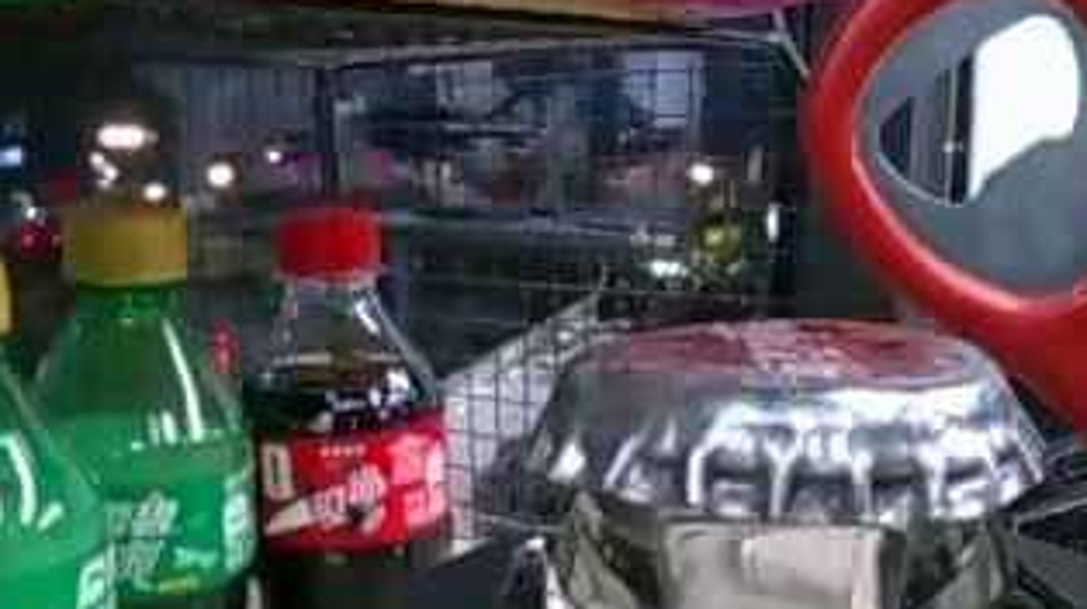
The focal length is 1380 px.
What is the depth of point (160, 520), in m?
0.365
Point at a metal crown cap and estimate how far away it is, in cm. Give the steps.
Position in the image: (749, 423)
Edges: (550, 411), (1034, 432)
Span in pixels = √((1034 − 550)² + (432 − 411)²) = 484 px
Physical span ≈ 3.3 cm
Depth = focal length × physical span ÷ span in pixels = 1380 × 3.3 ÷ 484 = 9.4 cm
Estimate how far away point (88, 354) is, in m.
0.359
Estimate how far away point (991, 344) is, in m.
0.141
